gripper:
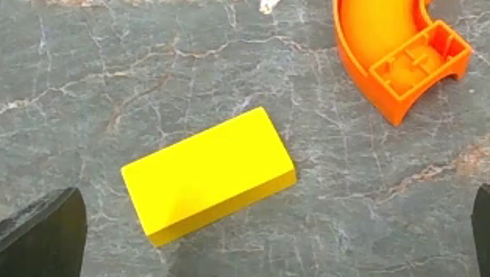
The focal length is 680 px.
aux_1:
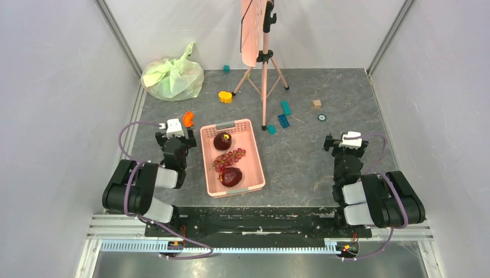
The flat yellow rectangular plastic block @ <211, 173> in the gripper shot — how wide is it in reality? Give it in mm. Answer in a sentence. The real width of the flat yellow rectangular plastic block @ <211, 173> in the gripper shot is roughly 27 millimetres.
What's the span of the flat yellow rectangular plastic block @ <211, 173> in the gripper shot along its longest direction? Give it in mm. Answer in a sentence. The actual length of the flat yellow rectangular plastic block @ <211, 173> in the gripper shot is close to 50 millimetres.
